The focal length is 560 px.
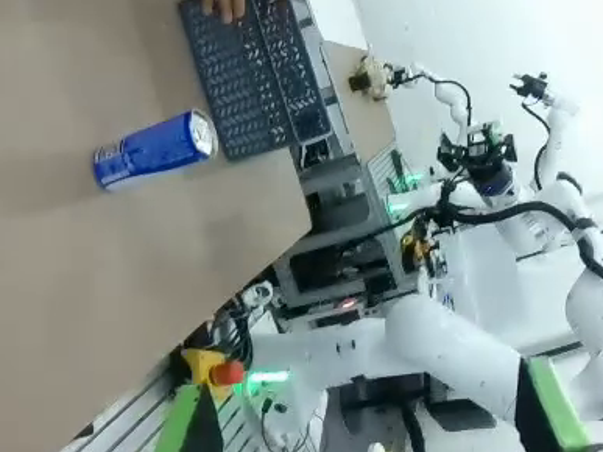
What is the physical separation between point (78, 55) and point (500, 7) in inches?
159.25

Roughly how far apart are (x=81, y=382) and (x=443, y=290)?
2.458 metres

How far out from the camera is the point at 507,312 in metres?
2.609

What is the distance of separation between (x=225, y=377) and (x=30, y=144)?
1.552ft

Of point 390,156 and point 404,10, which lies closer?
point 390,156

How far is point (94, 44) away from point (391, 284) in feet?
8.067

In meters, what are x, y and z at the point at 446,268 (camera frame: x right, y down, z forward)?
(0.746, 0.223, 2.834)

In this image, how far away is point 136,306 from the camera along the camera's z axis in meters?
0.599

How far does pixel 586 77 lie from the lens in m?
3.812

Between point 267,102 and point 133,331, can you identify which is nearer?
point 133,331

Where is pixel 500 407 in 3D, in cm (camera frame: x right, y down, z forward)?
(31.8, 29.6, 83.9)

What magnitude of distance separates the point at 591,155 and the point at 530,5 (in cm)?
125.7

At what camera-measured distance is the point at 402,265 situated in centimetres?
280.5

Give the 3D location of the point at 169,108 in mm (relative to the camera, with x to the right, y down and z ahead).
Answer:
(-187, -163, 764)

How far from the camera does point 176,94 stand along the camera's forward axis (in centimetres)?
79.6

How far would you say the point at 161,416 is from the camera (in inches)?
30.99

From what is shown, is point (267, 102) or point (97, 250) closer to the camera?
point (97, 250)

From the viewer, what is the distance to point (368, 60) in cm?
301.1

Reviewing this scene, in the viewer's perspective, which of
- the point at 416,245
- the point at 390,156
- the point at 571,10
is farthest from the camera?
the point at 571,10

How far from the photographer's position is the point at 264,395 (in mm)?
1002

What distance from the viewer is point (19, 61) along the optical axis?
0.505 m

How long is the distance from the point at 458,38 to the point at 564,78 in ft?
2.900

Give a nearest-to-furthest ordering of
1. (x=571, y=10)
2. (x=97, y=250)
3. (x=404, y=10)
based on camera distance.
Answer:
1. (x=97, y=250)
2. (x=571, y=10)
3. (x=404, y=10)
